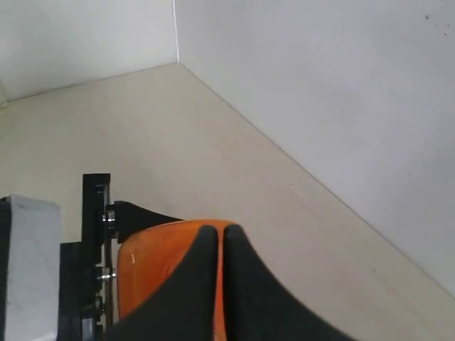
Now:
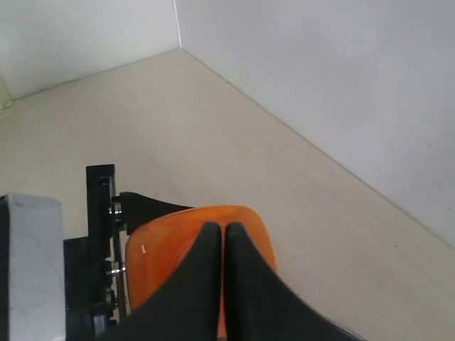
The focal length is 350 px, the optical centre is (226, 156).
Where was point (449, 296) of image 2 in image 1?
[420, 320]
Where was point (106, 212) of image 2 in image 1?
[100, 219]
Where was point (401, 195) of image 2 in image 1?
[380, 220]
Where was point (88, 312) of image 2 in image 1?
[77, 315]
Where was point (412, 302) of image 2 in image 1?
[385, 324]
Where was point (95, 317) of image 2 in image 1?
[84, 320]
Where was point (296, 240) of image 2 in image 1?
[278, 257]
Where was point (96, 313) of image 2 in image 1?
[85, 316]
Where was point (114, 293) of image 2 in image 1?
[102, 298]
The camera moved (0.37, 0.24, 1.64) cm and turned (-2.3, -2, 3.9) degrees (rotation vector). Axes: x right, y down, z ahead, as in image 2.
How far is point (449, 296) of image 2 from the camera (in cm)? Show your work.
Same point in image 1: (420, 320)
Lens distortion: small
Corrected for the turn = (420, 320) rotated by (2.3, 2, -3.9) degrees = (443, 292)
Parallax in x = 443 − 449 = -6 px, too small to triangulate
Depth by eye ≈ 37.4 cm
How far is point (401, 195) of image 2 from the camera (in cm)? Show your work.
Same point in image 1: (380, 220)
Lens distortion: small
Corrected for the turn = (380, 220) rotated by (2.3, 2, -3.9) degrees = (397, 195)
Parallax in x = 397 − 401 = -4 px, too small to triangulate
Depth by eye ≈ 45.8 cm
